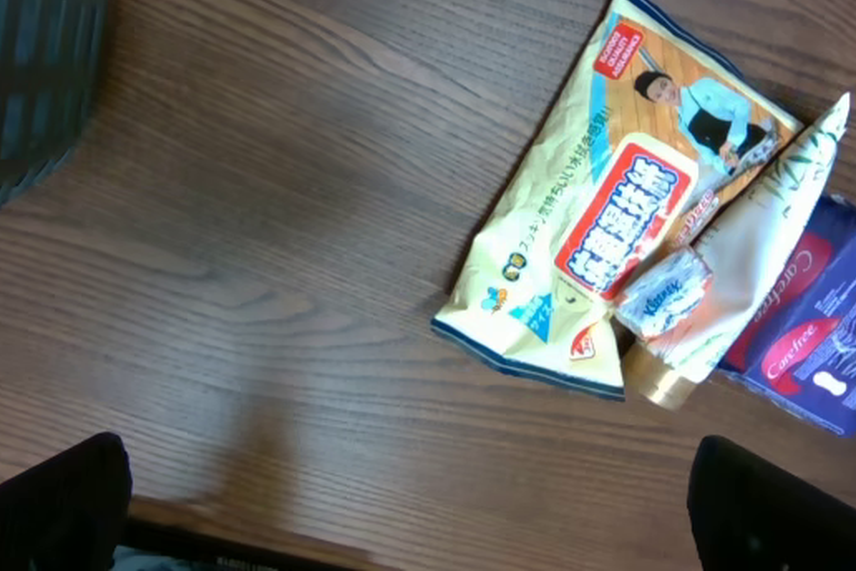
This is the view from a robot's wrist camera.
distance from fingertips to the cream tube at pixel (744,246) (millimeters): 322
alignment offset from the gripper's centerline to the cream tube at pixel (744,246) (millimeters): right by 212, down by 59
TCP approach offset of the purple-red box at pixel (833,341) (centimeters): 22.7
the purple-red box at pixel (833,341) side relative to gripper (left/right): right
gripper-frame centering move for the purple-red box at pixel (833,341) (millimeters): right by 285, down by 123
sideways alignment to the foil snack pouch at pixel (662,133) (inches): right by 6.1
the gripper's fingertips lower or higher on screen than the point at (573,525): higher
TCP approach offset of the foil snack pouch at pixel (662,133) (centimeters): 25.6
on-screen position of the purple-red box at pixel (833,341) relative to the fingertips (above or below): above
